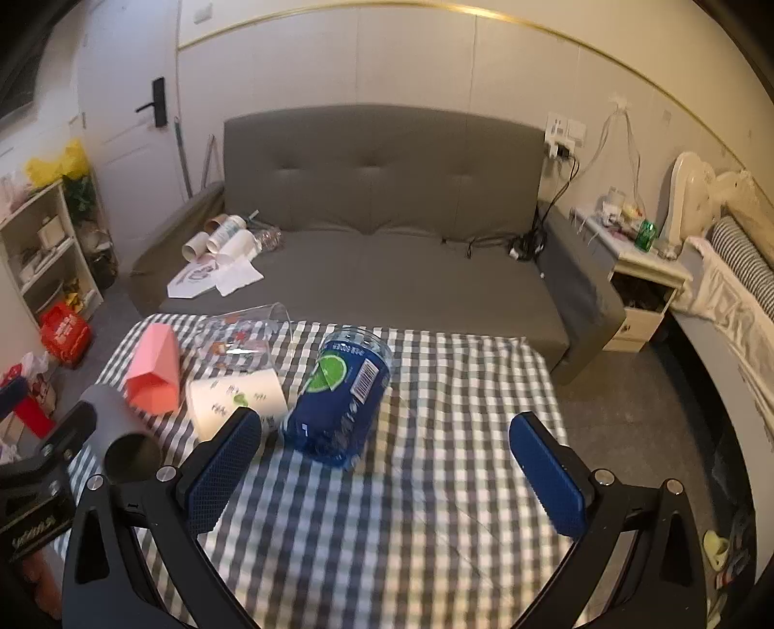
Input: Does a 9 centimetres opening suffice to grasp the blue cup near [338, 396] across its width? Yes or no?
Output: Yes
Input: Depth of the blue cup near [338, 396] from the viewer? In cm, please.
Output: The blue cup near [338, 396] sits about 21.5 centimetres away.
